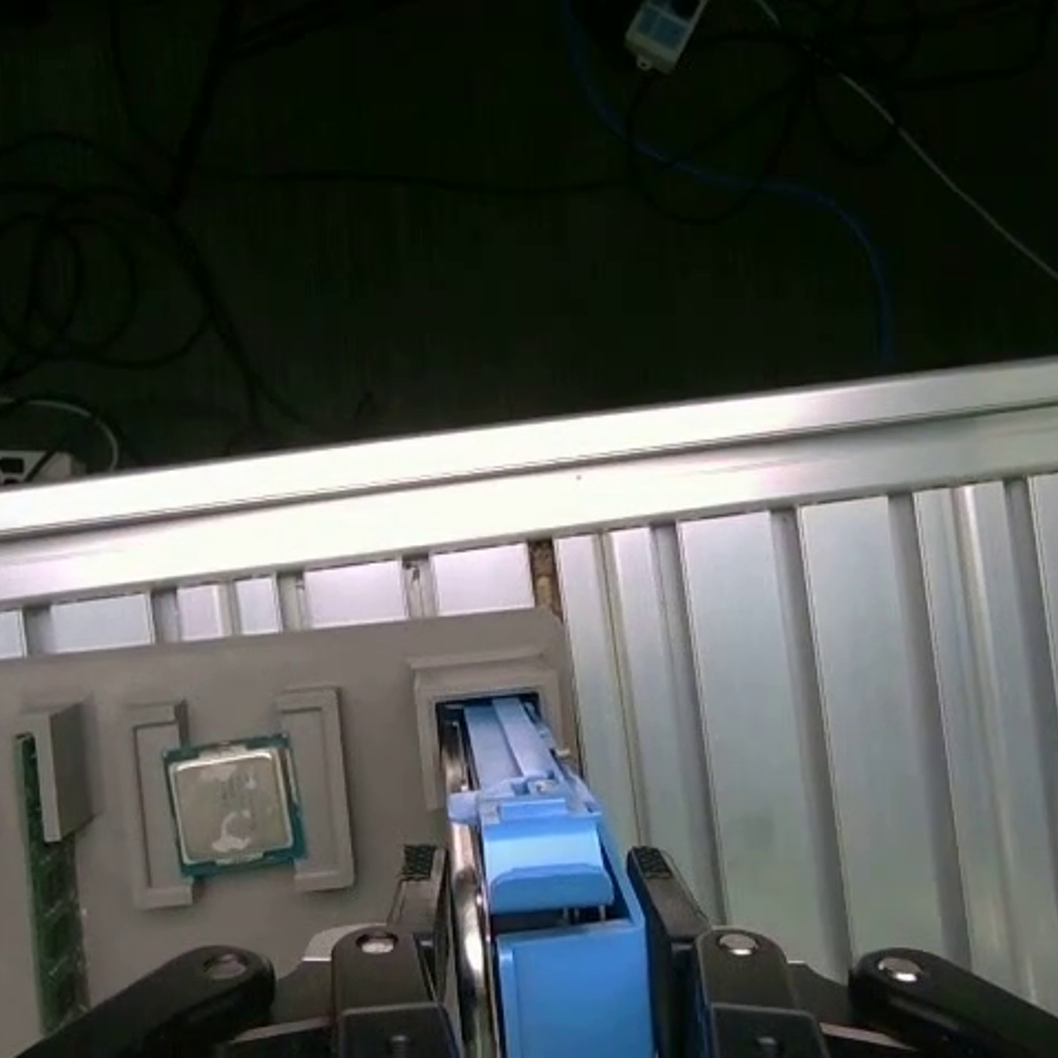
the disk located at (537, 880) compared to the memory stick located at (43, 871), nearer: disk
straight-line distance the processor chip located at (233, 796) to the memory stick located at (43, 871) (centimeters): 5
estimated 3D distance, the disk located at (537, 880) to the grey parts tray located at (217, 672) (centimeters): 17
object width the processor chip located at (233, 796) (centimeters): 4
